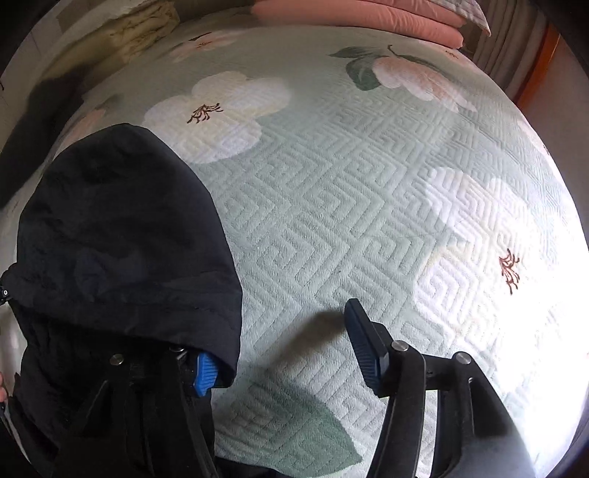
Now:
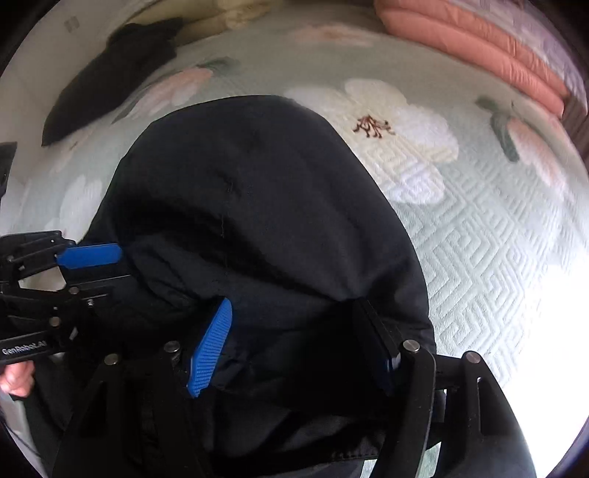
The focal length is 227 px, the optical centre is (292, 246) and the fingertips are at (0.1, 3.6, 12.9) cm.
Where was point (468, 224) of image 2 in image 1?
[286, 155]
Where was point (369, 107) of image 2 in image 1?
[206, 98]
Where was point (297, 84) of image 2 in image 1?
[157, 100]
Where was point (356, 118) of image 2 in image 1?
[192, 111]
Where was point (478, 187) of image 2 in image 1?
[306, 121]
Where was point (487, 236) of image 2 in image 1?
[312, 158]
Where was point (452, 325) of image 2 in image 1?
[270, 249]
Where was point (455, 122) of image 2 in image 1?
[297, 77]
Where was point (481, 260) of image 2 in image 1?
[304, 181]
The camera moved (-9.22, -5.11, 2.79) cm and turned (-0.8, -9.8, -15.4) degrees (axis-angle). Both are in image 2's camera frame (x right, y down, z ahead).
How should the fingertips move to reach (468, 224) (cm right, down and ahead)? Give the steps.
In image 1: (286, 155)
Lens distortion: too large to triangulate
Estimated depth ≈ 13.5 cm
Right of the camera ≈ 13.6 cm
Down from the camera ≈ -1.7 cm
From the fingertips = (right, down, depth) - fingertips = (13.6, -1.7, 13.5) - (0.1, 3.6, 12.9) = (13.5, -5.3, 0.6) cm
Is that point where the fingertips would close? no
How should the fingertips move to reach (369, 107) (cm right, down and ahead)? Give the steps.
In image 1: (206, 98)
Lens distortion: too large to triangulate
Estimated depth ≈ 19.0 cm
Right of the camera ≈ 7.9 cm
Down from the camera ≈ -14.1 cm
From the fingertips = (right, down, depth) - fingertips = (7.9, -14.1, 19.0) - (0.1, 3.6, 12.9) = (7.8, -17.7, 6.1) cm
Is that point where the fingertips would close? no
